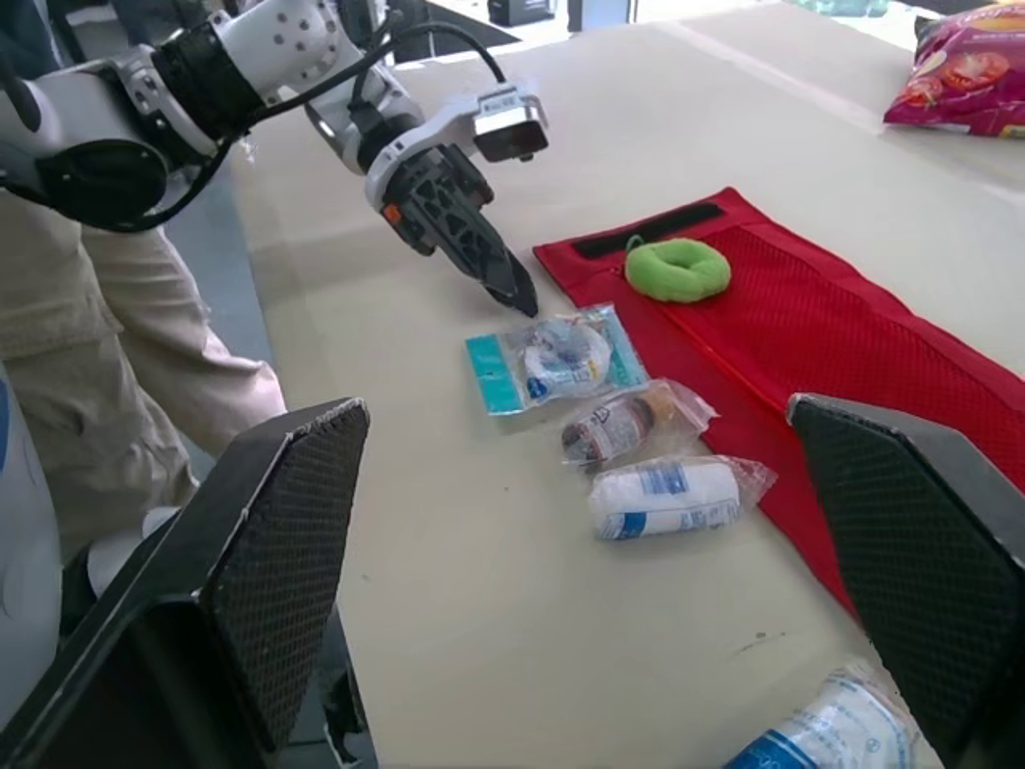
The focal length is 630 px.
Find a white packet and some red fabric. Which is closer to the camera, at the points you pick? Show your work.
White packet: pixel (663, 495), depth ≈ 28.2 cm
Red fabric: pixel (798, 324), depth ≈ 37.5 cm
Compare the depths: 28.2 < 37.5
Answer: white packet
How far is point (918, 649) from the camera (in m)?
0.07
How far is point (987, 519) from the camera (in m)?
0.06
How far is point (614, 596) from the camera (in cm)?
27.2
